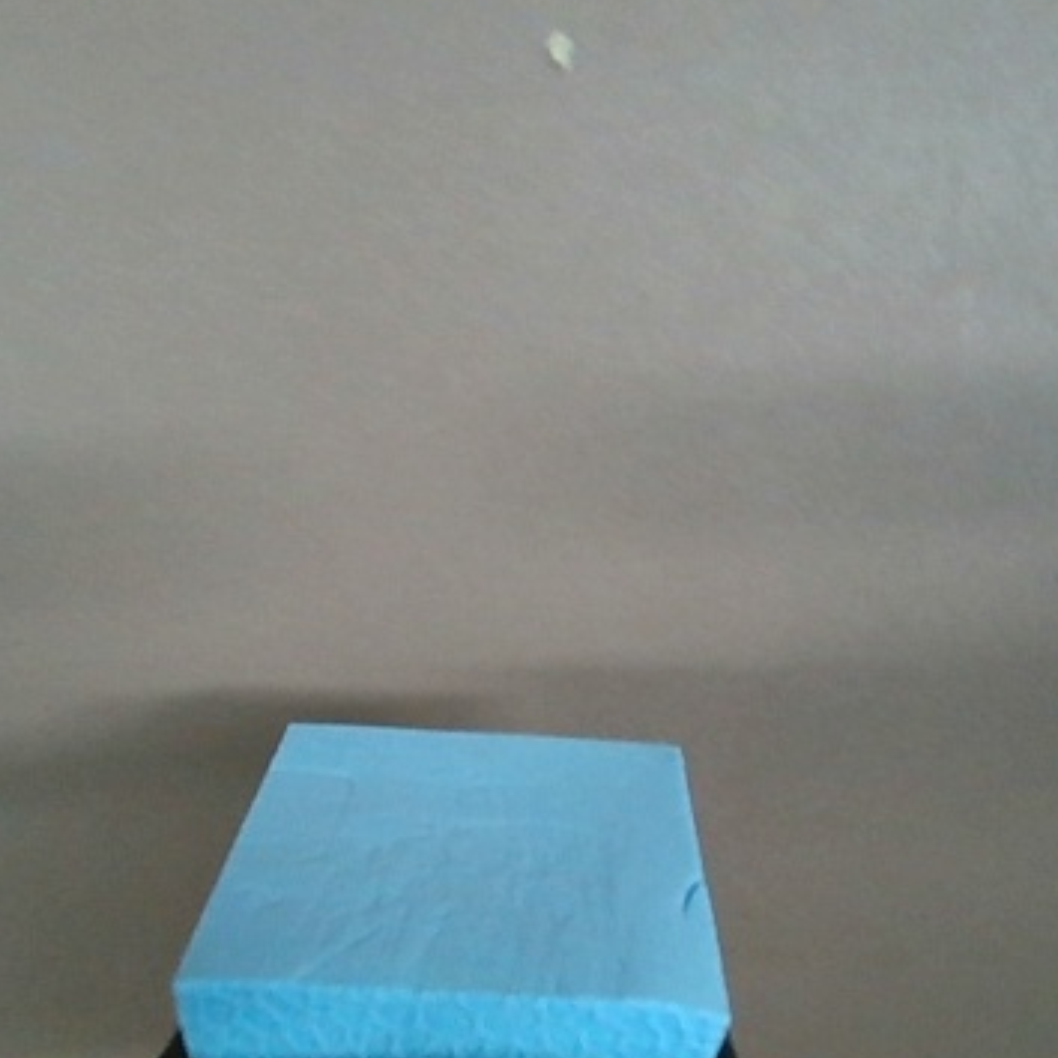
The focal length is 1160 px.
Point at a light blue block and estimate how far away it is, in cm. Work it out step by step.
Location: (449, 987)
Edges: (183, 1032), (724, 1032)
Span in the image = 724 - 183 = 541 px
Real span ≈ 6.1 cm
Distance = focal length · real span / span in the image = 1160 · 6.1 / 541 = 13.1 cm
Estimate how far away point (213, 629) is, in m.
0.222
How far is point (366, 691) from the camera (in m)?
0.228
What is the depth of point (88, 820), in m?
0.227
